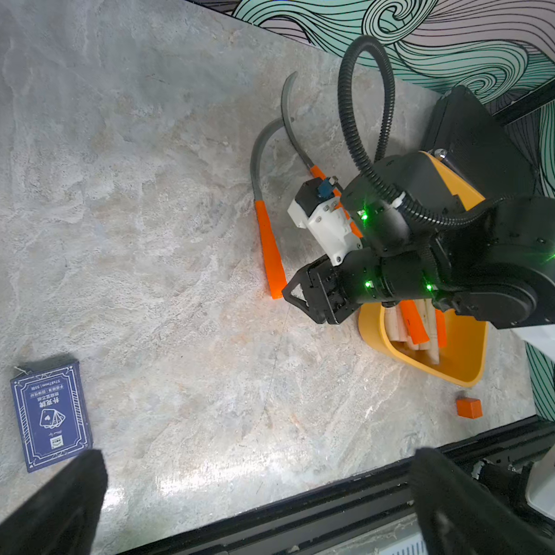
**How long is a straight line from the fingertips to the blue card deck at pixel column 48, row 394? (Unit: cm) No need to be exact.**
33

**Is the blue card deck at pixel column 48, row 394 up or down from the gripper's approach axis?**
down

